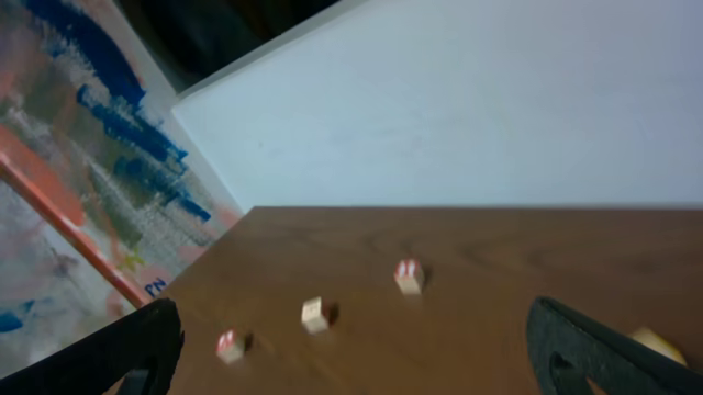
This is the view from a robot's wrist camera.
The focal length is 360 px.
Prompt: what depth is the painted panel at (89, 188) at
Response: 1.001 meters

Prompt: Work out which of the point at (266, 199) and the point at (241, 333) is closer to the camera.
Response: The point at (241, 333)

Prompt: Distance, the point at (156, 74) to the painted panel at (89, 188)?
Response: 0.398 meters

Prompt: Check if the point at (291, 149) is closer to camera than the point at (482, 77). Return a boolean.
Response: False

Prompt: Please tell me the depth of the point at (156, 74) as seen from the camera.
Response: 1.107 meters

